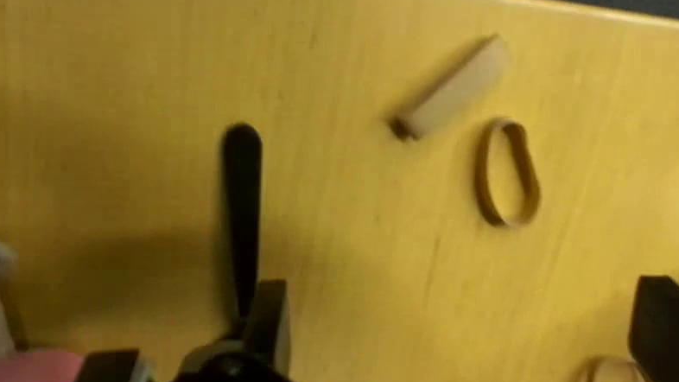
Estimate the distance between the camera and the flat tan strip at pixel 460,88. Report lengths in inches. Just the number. 11.0
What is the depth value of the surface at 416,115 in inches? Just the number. 11.0
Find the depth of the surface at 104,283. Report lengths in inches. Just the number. 11.6
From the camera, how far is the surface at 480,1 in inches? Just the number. 11.0
